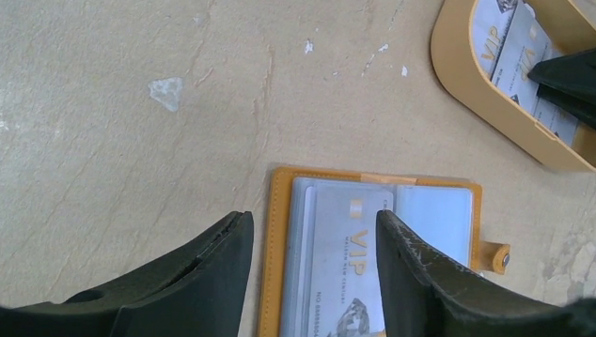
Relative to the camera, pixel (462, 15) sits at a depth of 24.0 centimeters.
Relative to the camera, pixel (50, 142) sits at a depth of 19.1 centimeters.
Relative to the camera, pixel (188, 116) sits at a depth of 21.3 centimeters.
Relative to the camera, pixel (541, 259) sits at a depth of 32.4 centimeters.
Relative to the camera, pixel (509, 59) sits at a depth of 27.5 centimeters.
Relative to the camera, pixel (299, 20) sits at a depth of 23.6 centimeters.
